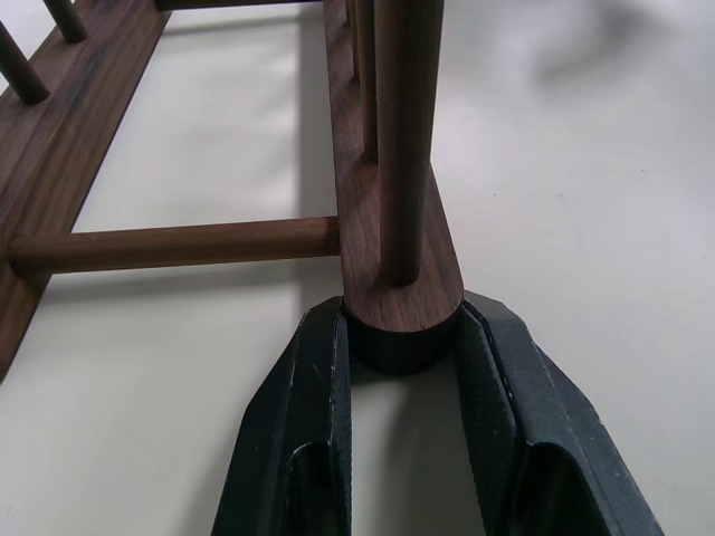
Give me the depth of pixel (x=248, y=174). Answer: 13.7 centimetres
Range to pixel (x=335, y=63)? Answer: 14.7 centimetres
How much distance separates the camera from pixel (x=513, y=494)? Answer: 6.3 centimetres
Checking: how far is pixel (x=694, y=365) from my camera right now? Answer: 9.1 centimetres
